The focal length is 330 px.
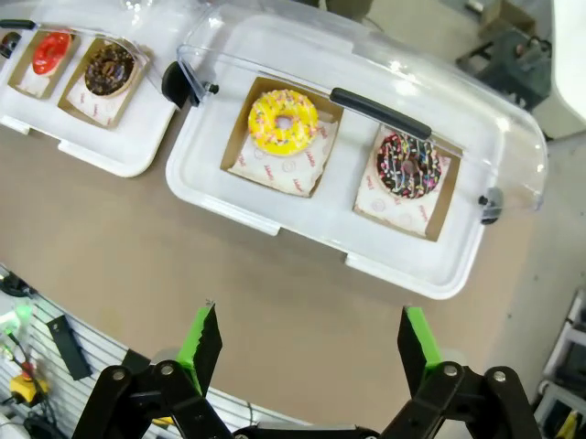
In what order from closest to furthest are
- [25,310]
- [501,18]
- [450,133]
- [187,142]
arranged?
1. [450,133]
2. [187,142]
3. [25,310]
4. [501,18]

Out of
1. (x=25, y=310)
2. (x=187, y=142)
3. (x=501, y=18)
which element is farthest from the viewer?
(x=501, y=18)

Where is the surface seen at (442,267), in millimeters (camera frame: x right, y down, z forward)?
(217, 59, 449)

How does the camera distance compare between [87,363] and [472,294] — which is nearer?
[472,294]

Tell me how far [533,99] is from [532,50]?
0.675 feet

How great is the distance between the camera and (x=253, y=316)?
1.511 feet

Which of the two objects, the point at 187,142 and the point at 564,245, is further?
the point at 564,245

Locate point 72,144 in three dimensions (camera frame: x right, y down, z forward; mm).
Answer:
(-345, -130, 429)

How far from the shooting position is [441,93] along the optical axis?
281 millimetres

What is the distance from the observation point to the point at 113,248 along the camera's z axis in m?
0.458

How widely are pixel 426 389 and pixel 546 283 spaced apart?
63.44 inches

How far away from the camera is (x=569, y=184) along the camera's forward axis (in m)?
1.211

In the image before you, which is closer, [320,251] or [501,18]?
[320,251]

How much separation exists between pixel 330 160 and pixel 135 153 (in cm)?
28.6

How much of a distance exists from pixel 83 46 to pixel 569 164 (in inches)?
74.82

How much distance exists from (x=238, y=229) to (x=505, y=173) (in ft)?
1.122

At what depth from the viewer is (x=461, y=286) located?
1.444ft

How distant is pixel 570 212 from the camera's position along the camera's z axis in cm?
121.1

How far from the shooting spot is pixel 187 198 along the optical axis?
0.430m

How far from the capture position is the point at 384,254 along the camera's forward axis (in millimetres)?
450

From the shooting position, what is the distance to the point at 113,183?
45.6 centimetres

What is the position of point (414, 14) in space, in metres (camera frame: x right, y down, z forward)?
(0.604, -1.066, 1.346)

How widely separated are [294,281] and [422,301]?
19.5 cm
